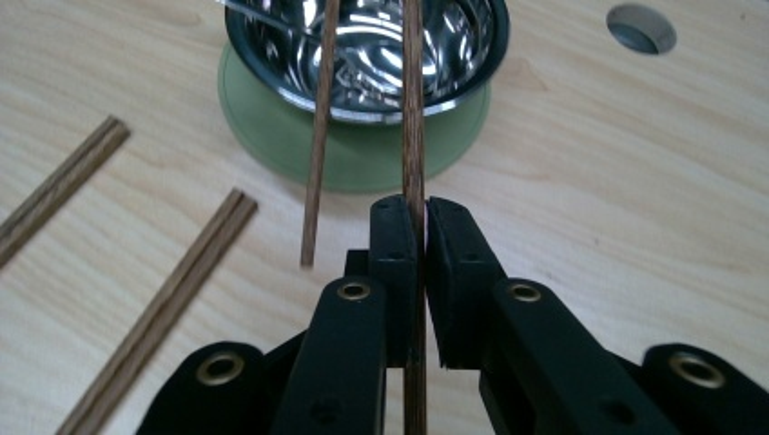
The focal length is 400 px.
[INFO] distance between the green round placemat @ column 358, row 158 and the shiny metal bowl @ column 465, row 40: 8.5cm
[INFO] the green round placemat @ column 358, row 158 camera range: 21.1cm
